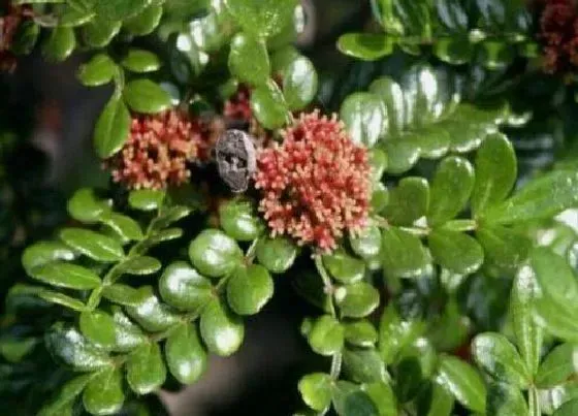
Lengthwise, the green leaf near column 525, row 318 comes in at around 0.021 m.
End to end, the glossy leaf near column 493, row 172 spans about 0.016 m.
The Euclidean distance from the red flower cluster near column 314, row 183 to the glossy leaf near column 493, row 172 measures 0.036 m.
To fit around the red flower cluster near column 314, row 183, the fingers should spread 0.023 m.
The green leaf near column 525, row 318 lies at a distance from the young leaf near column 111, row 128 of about 0.097 m.
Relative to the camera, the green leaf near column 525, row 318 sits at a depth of 0.338 m.
